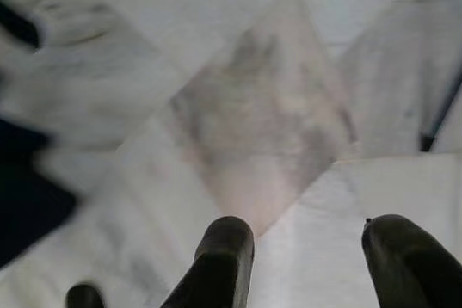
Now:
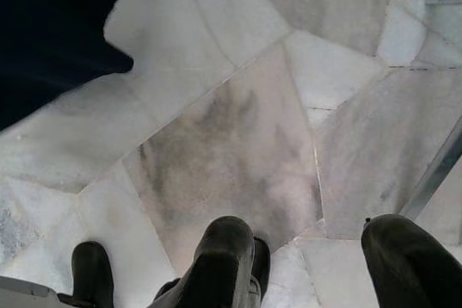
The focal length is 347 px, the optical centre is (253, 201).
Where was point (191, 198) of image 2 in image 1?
[229, 140]
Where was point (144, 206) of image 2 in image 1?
[184, 154]
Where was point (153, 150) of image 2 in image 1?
[186, 101]
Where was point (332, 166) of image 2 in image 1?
[357, 93]
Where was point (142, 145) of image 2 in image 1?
[174, 98]
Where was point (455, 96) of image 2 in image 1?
[454, 20]
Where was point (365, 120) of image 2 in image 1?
[379, 49]
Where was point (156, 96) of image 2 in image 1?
[182, 51]
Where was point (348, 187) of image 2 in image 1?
[374, 110]
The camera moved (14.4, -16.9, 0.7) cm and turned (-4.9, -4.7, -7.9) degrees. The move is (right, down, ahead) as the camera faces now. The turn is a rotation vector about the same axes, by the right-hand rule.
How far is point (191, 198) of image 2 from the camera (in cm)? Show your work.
In image 1: (229, 140)
Lens distortion: small
Corrected for the turn = (229, 140) rotated by (4.9, 4.7, 7.9) degrees = (268, 108)
Parallax in y = 108 - 198 = -90 px
Pixels from centre = 108 - 201 = -93 px
Depth = (focal length * move down - pixels from centre * move ahead) / parallax = (347 * (-16.9) - (-93) * 0.7) / (-90) = (-5864.3 - (-65.1)) / (-90) = -5799.2 / (-90) = 64.4 cm
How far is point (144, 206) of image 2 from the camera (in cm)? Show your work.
In image 1: (184, 154)
Lens distortion: small
Corrected for the turn = (184, 154) rotated by (4.9, 4.7, 7.9) degrees = (221, 117)
Parallax in y = 117 - 206 = -89 px
Pixels from centre = 117 - 201 = -84 px
Depth = (focal length * move down - pixels from centre * move ahead) / parallax = (347 * (-16.9) - (-84) * 0.7) / (-89) = (-5864.3 - (-58.8)) / (-89) = -5805.5 / (-89) = 65.2 cm
